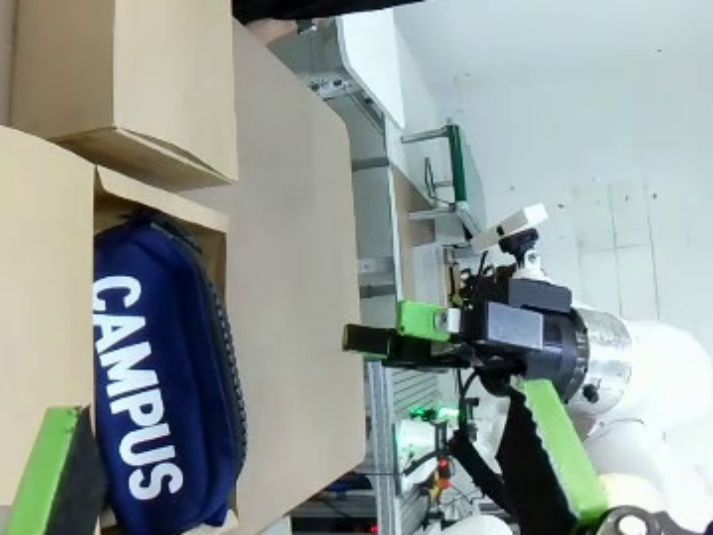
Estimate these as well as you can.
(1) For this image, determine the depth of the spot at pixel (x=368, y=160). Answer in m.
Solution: 2.2
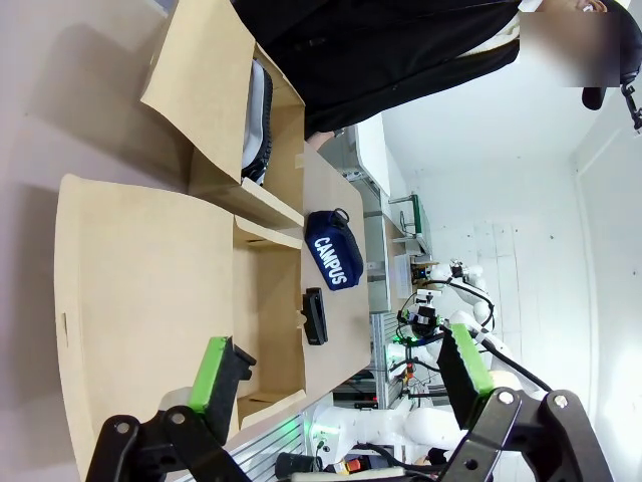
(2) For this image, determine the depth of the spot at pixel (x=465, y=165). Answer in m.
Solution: 3.6
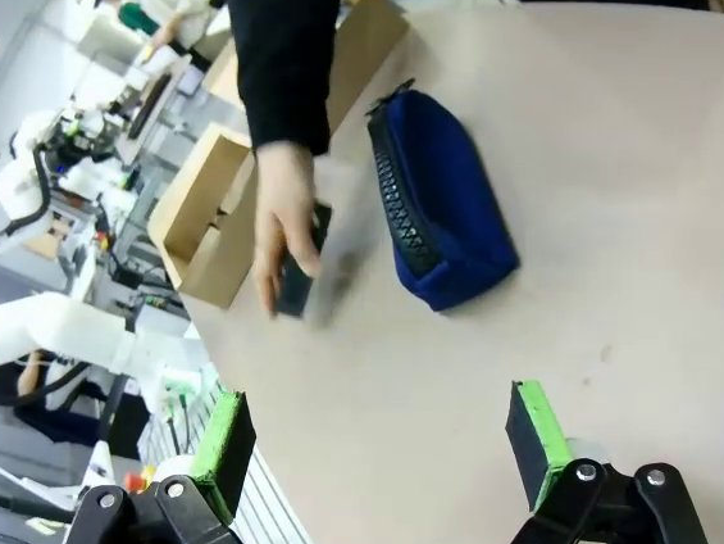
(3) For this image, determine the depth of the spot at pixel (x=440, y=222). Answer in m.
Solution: 0.3
